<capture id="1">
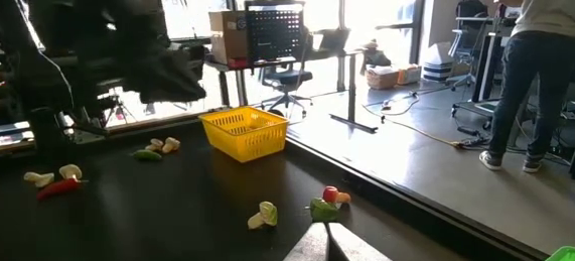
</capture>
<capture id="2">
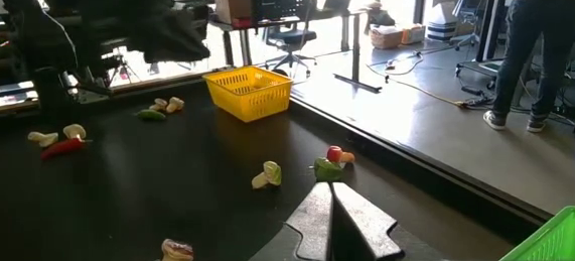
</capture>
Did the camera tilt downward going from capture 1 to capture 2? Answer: yes
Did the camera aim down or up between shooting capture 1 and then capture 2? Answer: down
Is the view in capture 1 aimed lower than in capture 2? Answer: no
